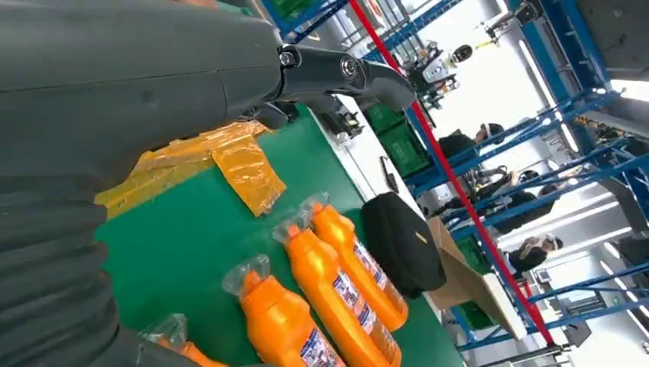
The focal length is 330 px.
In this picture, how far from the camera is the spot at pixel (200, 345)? I'd estimate 34.5 centimetres.
